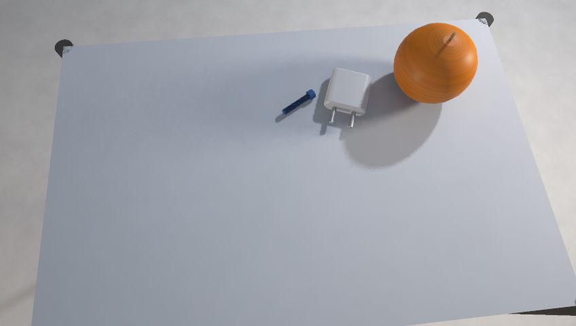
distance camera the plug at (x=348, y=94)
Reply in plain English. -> The range from the camera to the plug at (x=348, y=94) is 371mm.
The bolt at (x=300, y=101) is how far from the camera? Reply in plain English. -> The bolt at (x=300, y=101) has a depth from the camera of 376mm.
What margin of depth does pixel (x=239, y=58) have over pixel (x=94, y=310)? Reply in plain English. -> The distance from the camera to pixel (x=239, y=58) exceeds that to pixel (x=94, y=310) by 88mm.
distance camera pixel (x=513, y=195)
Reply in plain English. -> The range from the camera to pixel (x=513, y=195) is 356mm.
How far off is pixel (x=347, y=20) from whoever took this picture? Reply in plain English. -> Along the camera's viewing axis, pixel (x=347, y=20) is 1158mm out.
